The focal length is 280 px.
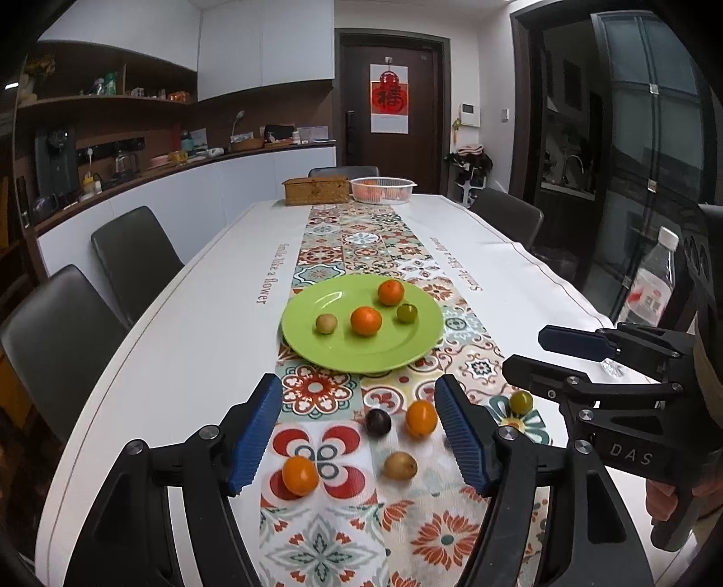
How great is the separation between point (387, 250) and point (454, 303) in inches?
9.49

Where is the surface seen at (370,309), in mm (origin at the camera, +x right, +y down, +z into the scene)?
(16, 3, 357)

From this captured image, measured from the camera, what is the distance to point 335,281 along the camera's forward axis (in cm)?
45.8

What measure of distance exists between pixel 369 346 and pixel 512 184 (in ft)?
6.373

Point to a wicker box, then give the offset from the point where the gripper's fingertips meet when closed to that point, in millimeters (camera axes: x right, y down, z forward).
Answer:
(316,190), offset (-159, -485, 871)

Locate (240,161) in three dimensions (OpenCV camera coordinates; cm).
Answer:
(-85.1, -104.9, 168.8)

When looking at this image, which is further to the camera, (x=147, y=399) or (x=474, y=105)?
(x=474, y=105)

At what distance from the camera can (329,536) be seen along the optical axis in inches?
6.39

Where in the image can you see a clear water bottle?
(651,289)

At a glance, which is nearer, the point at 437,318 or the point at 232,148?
the point at 437,318

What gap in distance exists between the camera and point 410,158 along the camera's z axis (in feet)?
7.316

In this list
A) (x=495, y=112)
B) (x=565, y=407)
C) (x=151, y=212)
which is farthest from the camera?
(x=495, y=112)

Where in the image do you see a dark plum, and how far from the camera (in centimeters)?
[377, 421], 23.7 centimeters

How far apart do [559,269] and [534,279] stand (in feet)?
6.166

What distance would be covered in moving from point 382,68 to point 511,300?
7.906ft

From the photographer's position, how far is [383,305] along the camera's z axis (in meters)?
0.422

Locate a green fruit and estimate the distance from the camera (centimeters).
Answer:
[521, 401], 24.3 centimeters

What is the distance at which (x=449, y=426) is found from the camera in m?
0.096

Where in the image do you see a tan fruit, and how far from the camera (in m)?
[326,324], 0.353 m

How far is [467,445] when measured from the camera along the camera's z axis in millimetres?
77

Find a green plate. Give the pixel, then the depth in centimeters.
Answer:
[312, 357], 31.1 centimeters

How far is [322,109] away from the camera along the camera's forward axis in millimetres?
1761

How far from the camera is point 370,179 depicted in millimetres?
1139
